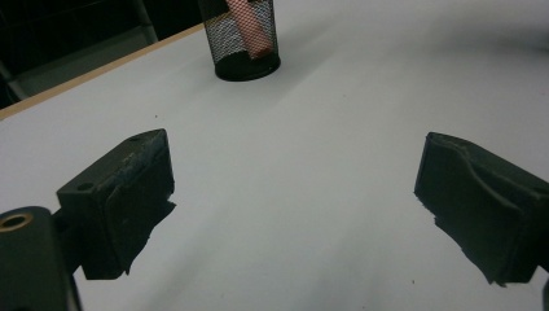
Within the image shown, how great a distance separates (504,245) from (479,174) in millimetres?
17

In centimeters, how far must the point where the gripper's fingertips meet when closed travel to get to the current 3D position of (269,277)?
7.1

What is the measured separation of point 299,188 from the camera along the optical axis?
0.19 metres

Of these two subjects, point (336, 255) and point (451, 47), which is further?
point (451, 47)

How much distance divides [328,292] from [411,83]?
229 mm

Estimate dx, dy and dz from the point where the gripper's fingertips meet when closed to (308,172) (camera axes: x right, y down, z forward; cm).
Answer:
(1.5, 1.0, 9.0)

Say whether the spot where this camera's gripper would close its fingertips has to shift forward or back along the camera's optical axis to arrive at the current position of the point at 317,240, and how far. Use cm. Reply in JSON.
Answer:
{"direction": "forward", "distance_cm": 4.7}

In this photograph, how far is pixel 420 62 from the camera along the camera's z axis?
0.31 metres

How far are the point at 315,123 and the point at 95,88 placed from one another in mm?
308

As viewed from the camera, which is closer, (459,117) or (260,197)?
(260,197)

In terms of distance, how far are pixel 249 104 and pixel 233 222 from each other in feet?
0.48

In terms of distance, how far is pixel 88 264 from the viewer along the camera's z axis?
70mm

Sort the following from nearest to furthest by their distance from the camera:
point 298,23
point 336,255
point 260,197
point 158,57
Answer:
point 336,255 → point 260,197 → point 158,57 → point 298,23

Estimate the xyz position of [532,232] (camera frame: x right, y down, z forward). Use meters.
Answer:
(0.057, 0.017, 0.062)

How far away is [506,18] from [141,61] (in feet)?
1.75

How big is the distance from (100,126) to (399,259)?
0.982 feet

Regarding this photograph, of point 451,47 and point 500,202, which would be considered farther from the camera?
point 451,47

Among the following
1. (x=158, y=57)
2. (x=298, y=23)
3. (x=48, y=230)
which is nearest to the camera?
(x=48, y=230)

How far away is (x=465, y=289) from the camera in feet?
0.42

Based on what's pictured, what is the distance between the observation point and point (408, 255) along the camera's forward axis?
0.476ft

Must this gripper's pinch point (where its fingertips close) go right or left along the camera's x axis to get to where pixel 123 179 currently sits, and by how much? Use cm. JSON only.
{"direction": "left", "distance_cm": 4.9}

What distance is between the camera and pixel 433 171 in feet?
0.28

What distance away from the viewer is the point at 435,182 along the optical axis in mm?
85

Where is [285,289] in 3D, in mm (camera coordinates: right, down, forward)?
(5, 67, 140)

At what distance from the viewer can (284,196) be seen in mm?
187

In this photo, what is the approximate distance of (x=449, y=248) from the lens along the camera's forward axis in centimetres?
14.6

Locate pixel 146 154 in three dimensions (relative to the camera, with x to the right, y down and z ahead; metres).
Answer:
(-0.037, 0.000, 0.082)
